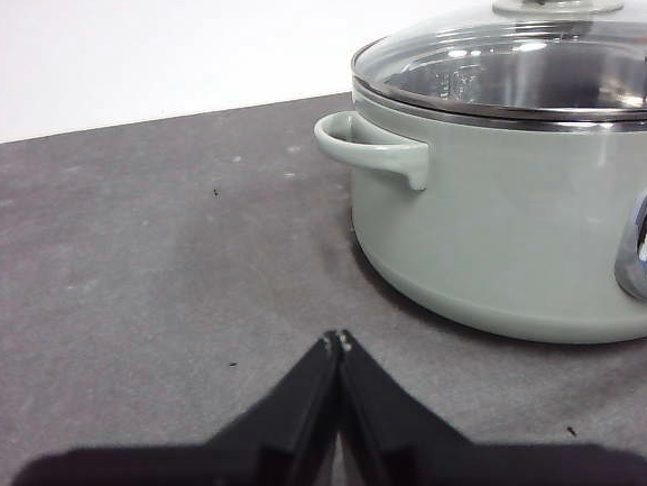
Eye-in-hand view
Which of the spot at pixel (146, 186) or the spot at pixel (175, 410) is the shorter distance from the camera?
spot at pixel (175, 410)

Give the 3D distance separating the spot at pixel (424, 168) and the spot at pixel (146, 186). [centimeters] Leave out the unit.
37.1

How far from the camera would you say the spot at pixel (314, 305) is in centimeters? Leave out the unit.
34.0

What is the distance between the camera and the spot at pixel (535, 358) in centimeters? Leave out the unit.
28.1

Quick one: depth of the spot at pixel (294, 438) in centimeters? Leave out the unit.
8.0

